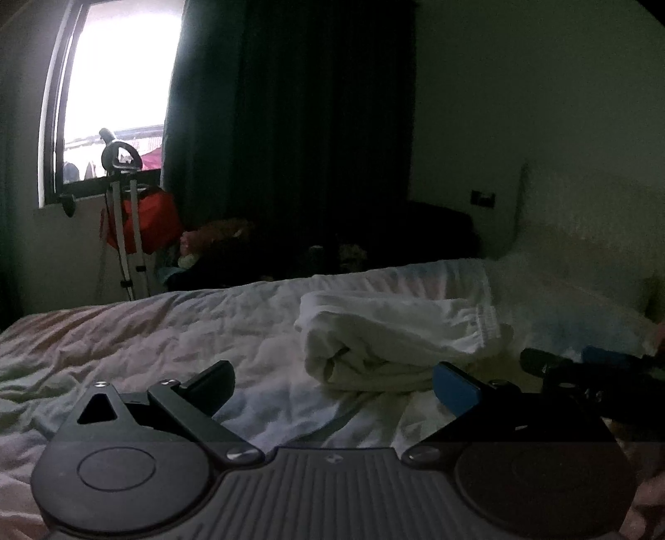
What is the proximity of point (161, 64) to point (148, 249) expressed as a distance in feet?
3.888

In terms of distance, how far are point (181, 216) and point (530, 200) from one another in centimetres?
170.7

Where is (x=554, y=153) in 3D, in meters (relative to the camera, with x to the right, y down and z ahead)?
(0.972, -0.611, 1.030)

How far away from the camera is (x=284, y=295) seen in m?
0.731

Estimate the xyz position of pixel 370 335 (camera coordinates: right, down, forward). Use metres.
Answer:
(0.048, 0.067, 0.448)

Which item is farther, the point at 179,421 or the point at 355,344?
the point at 355,344

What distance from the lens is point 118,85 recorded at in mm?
1178

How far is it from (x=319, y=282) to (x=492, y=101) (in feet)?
4.440

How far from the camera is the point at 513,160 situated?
123.6cm

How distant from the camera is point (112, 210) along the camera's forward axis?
0.956 m

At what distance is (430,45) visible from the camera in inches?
57.29

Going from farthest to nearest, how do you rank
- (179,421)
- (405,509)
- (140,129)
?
(140,129)
(179,421)
(405,509)

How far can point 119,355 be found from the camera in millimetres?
438

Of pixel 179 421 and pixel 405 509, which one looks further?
pixel 179 421

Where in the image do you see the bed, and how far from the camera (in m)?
[166, 331], 0.528 m

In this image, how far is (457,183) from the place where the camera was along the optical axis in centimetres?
159.0

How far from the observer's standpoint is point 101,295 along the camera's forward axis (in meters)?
1.376

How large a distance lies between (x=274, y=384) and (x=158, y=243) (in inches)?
44.22
